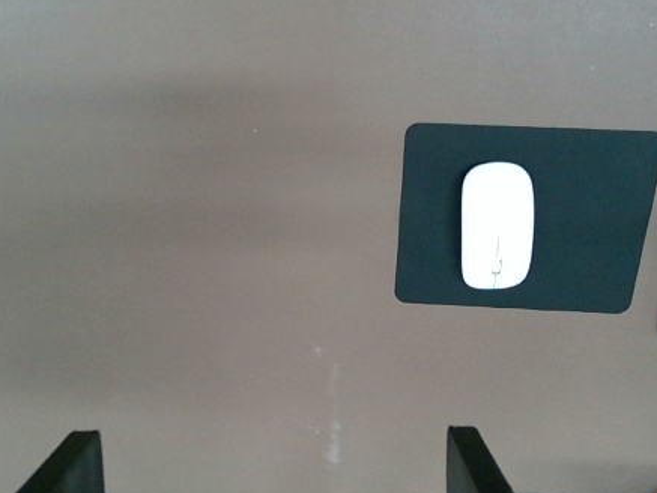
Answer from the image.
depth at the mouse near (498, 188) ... 47.4 centimetres
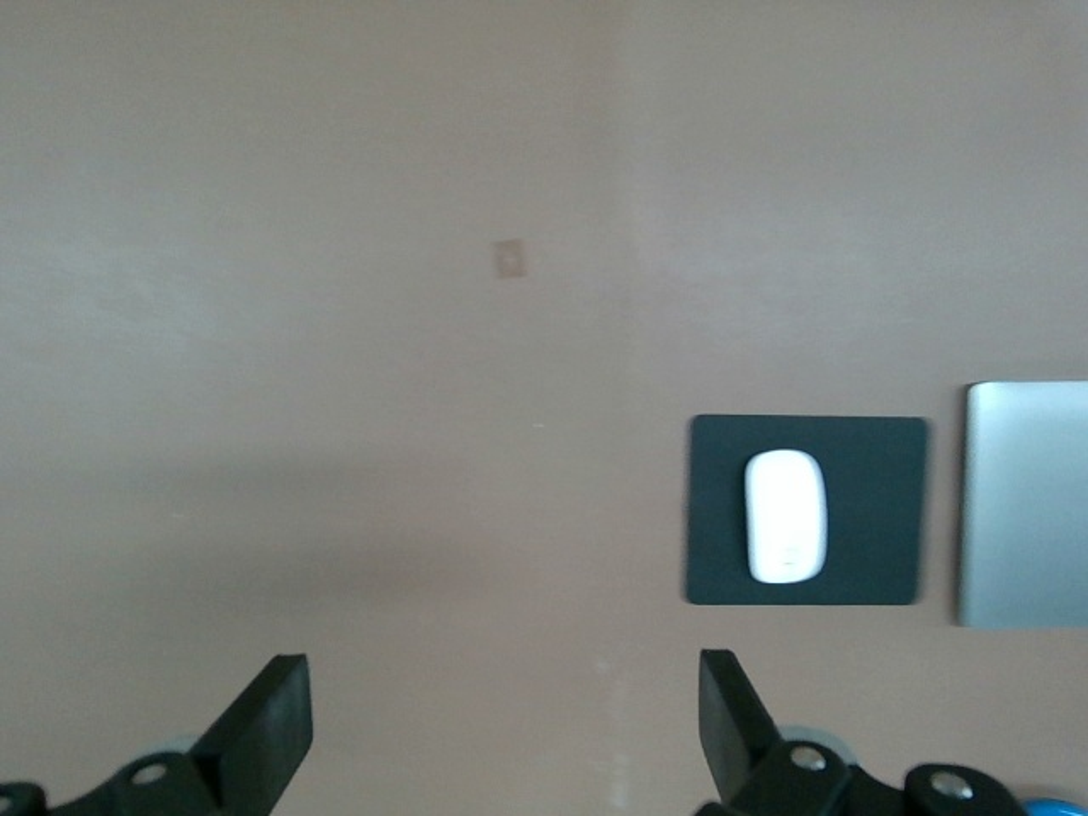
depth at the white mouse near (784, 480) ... 53.7 centimetres
